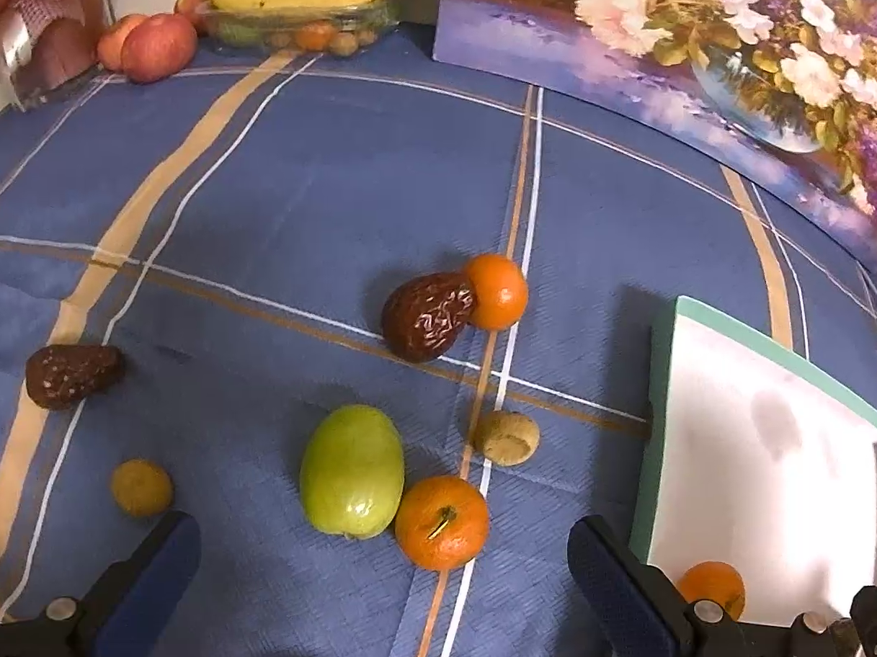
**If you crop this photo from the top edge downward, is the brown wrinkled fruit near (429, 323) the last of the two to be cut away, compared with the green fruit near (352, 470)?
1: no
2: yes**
1: no

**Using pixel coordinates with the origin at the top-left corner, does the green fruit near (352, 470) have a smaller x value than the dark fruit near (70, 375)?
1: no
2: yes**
1: no

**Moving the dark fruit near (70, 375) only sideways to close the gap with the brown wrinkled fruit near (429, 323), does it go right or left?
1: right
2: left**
1: right

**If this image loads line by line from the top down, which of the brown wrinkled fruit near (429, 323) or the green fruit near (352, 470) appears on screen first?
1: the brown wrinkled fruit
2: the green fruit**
1: the brown wrinkled fruit

